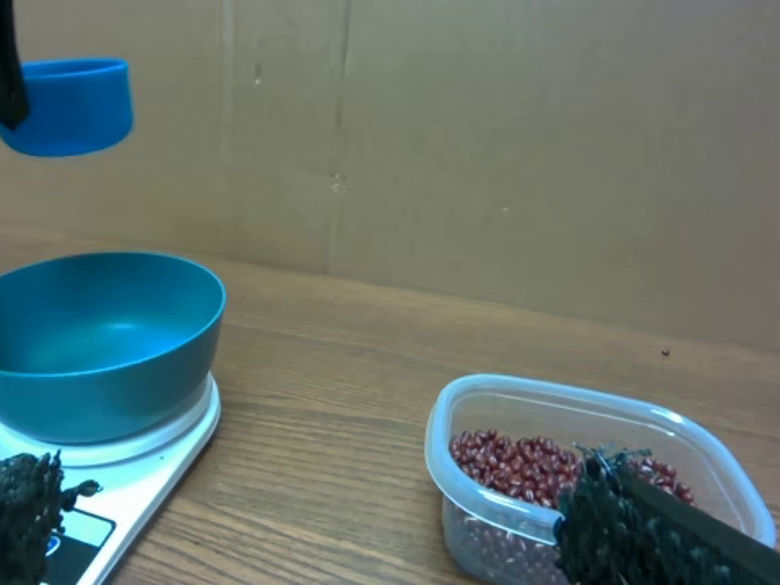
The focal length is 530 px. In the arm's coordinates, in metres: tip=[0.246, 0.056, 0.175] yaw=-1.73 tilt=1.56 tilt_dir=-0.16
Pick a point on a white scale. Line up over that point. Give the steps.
White scale: at (137, 465)
Going straight down, the gripper lands: below the picture
Gap right in the picture ≈ -0.101 m
Gap up in the picture ≈ 0.170 m
Picture right, in the arm's axes = (cos(yaw), sin(yaw)) = (cos(-1.73), sin(-1.73)) = (-0.159, -0.987)
Picture up, in the arm's axes = (-sin(yaw), cos(yaw)) = (0.987, -0.159)
Move = gap right × picture right + gap up × picture up = -0.101 × (-0.159, -0.987) + 0.170 × (0.987, -0.159) = (0.184, 0.073) m
New position = tip + move = (0.246, 0.056) + (0.184, 0.073) = (0.430, 0.129) m
Length of the move = √(0.184² + 0.073²) = 0.198 m
Lined up to begin with (within 0.02 m)? 0.198 ≥ 0.02, so no
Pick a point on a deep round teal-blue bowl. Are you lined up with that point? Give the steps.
Deep round teal-blue bowl: at (80, 340)
Going straight down, the gripper lands: below the picture
Gap right in the picture ≈ -0.176 m
Gap up in the picture ≈ 0.276 m
Picture right, in the arm's axes = (cos(yaw), sin(yaw)) = (cos(-1.73), sin(-1.73)) = (-0.159, -0.987)
Picture up, in the arm's axes = (-sin(yaw), cos(yaw)) = (0.987, -0.159)
Move = gap right × picture right + gap up × picture up = -0.176 × (-0.159, -0.987) + 0.276 × (0.987, -0.159) = (0.300, 0.130) m
New position = tip + move = (0.246, 0.056) + (0.300, 0.130) = (0.546, 0.186) m
Length of the move = √(0.300² + 0.130²) = 0.327 m
Lined up (within 0.02 m)? 0.327 ≥ 0.02, so no
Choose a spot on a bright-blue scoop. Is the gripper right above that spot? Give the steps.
Bright-blue scoop: at (75, 124)
Going straight down, the gripper lands: below the picture
Gap right in the picture ≈ -0.143 m
Gap up in the picture ≈ 0.241 m
Picture right, in the arm's axes = (cos(yaw), sin(yaw)) = (cos(-1.73), sin(-1.73)) = (-0.159, -0.987)
Picture up, in the arm's axes = (-sin(yaw), cos(yaw)) = (0.987, -0.159)
Move = gap right × picture right + gap up × picture up = -0.143 × (-0.159, -0.987) + 0.241 × (0.987, -0.159) = (0.261, 0.103) m
New position = tip + move = (0.246, 0.056) + (0.261, 0.103) = (0.507, 0.159) m
Length of the move = √(0.261² + 0.103²) = 0.281 m
Lined up (within 0.02 m)? 0.281 ≥ 0.02, so no
